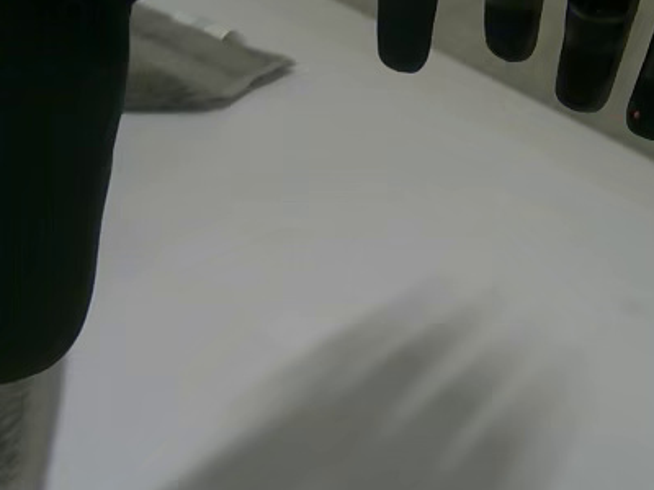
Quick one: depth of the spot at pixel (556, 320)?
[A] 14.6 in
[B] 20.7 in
[A]

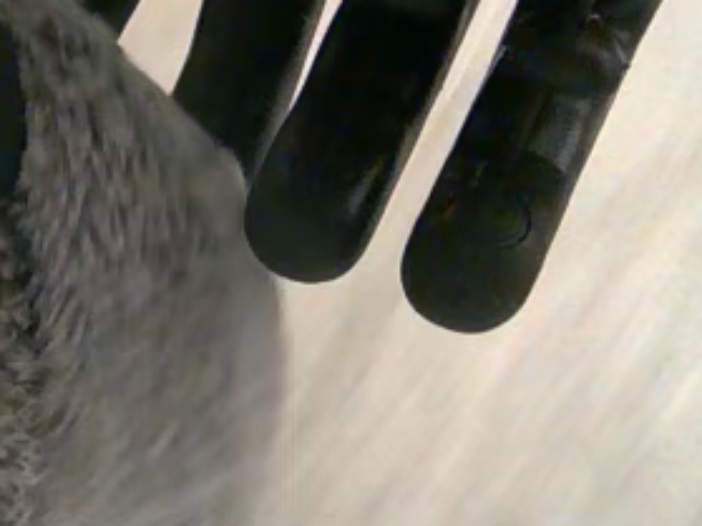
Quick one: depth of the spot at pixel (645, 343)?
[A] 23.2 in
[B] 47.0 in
[A]

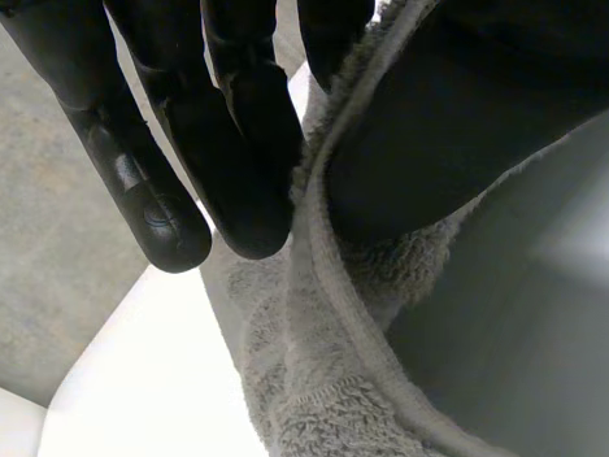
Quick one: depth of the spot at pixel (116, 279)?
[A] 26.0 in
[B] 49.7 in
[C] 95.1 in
[A]

